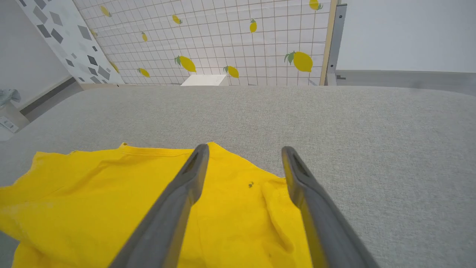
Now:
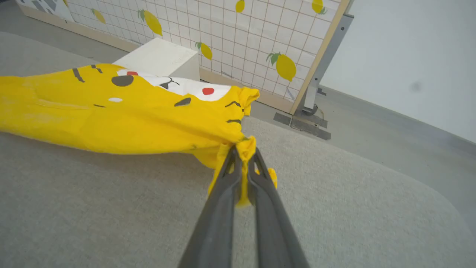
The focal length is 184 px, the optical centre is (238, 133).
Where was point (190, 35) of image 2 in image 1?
[218, 63]
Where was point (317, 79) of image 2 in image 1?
[332, 66]
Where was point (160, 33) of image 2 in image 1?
[194, 70]
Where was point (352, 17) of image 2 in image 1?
[346, 5]
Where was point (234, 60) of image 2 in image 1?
[257, 71]
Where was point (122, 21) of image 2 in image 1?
[163, 70]
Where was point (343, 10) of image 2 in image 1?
[336, 2]
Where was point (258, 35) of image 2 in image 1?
[273, 43]
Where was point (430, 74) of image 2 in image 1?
[435, 27]
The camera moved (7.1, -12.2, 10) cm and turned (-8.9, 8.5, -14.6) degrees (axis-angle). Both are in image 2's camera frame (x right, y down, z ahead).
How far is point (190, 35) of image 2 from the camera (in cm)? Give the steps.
Same point in image 1: (218, 63)
Lens distortion: small
Corrected for the turn = (218, 63) rotated by (8.9, -8.5, 14.6) degrees = (212, 19)
Disparity in x = 212 - 190 = 22 px
Pixels from centre = 212 - 238 = -26 px
Depth = (focal length * move right - pixels from centre * move ahead) / disparity = (184 * 7.1 - (-26) * 10) / 22 = (1306.4 - (-260)) / 22 = 1566.4 / 22 = 71.2 cm
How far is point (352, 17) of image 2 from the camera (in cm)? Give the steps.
Same point in image 1: (346, 5)
Lens distortion: small
Corrected for the turn = (346, 5) rotated by (8.9, -8.5, 14.6) degrees = (354, 2)
Disparity in y = 2 - 17 = -15 px
Pixels from centre = 2 - 133 = -131 px
Depth = (focal length * move down - pixels from centre * move ahead) / disparity = (184 * (-12.2) - (-131) * 10) / (-15) = (-2244.8 - (-1310)) / (-15) = -934.8 / (-15) = 62.3 cm
